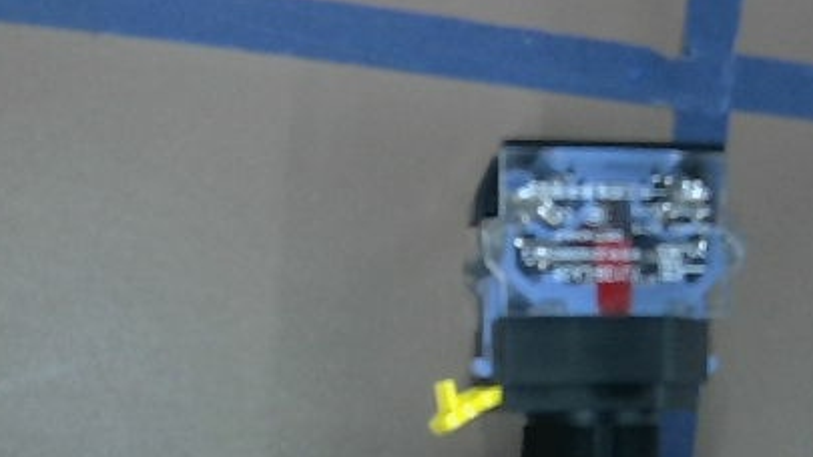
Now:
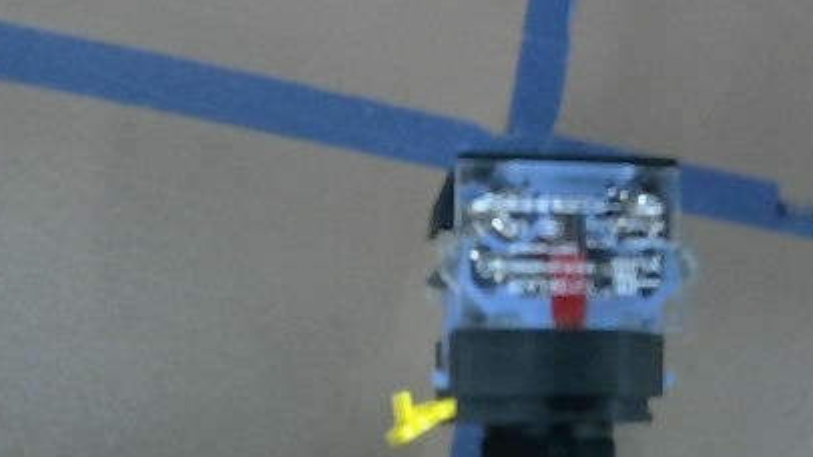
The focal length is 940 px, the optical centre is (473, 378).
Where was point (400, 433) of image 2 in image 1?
[443, 422]
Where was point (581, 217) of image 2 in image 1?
[626, 203]
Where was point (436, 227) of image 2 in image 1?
[480, 215]
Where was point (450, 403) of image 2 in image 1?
[495, 392]
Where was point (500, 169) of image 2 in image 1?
[544, 156]
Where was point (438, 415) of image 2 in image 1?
[483, 404]
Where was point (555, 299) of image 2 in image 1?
[600, 286]
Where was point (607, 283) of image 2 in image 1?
[652, 270]
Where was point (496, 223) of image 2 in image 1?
[541, 210]
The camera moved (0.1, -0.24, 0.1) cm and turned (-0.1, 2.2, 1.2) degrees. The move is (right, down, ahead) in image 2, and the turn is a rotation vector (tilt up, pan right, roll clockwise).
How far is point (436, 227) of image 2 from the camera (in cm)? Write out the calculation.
Same point in image 1: (480, 215)
Lens distortion: small
Corrected for the turn = (480, 215) rotated by (0.1, -2.2, -1.2) degrees = (440, 213)
Shift in y = 213 - 227 = -14 px
Pixels from centre = 213 - 378 = -165 px
Depth = (focal length * move down - pixels from centre * move ahead) / shift = (940 * (-0.24) - (-165) * 0.1) / (-14) = (-225.6 - (-16.5)) / (-14) = -209.1 / (-14) = 14.9 cm
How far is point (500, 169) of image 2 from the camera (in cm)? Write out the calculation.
Same point in image 1: (544, 156)
Lens distortion: small
Corrected for the turn = (544, 156) rotated by (0.1, -2.2, -1.2) degrees = (503, 154)
Shift in y = 154 - 169 = -15 px
Pixels from centre = 154 - 378 = -224 px
Depth = (focal length * move down - pixels from centre * move ahead) / shift = (940 * (-0.24) - (-224) * 0.1) / (-15) = (-225.6 - (-22.4)) / (-15) = -203.2 / (-15) = 13.5 cm
